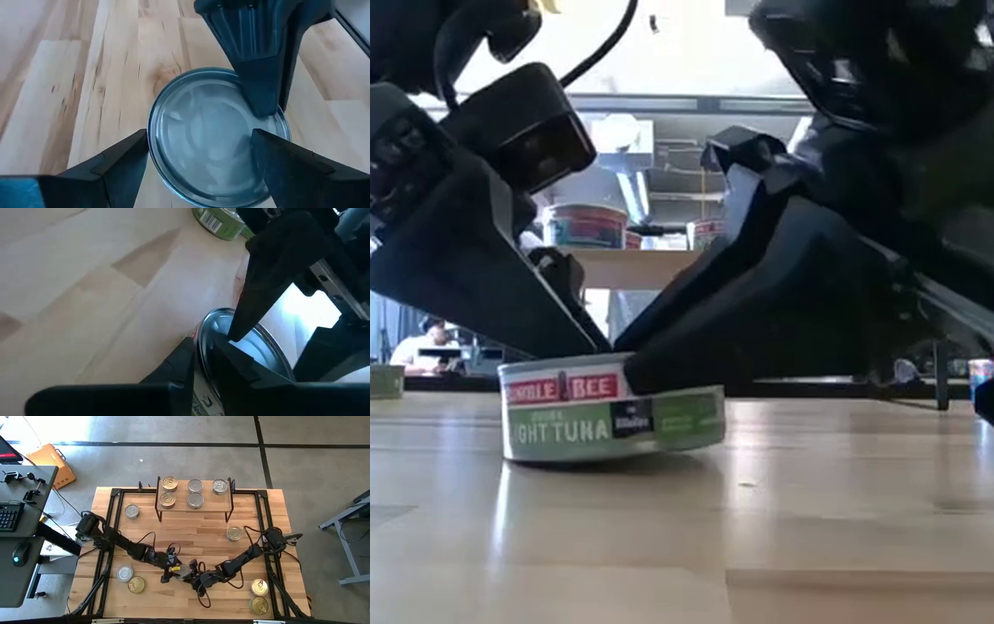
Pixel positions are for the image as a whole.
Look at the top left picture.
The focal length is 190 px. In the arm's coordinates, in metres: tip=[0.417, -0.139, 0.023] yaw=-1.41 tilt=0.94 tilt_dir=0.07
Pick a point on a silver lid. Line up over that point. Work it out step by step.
Silver lid: at (214, 139)
Spot straight below the gripper: (203, 138)
Gap right in the image ≈ 0.006 m
Gap up in the image ≈ -0.002 m
Image right, in the arm's axes = (cos(yaw), sin(yaw)) = (cos(-1.41), sin(-1.41)) = (0.160, -0.987)
Image up, in the arm's axes = (-sin(yaw), cos(yaw)) = (0.987, 0.160)
Move = gap right × image right + gap up × image up = 0.006 × (0.160, -0.987) + (-0.002) × (0.987, 0.160) = (-0.001, -0.006) m
New position = tip + move = (0.417, -0.139) + (-0.001, -0.006) = (0.416, -0.145) m
Distance to move = √((-0.001)² + (-0.006)²) = 0.006 m
Already lined up (within 0.02 m)? 0.006 < 0.02, so yes
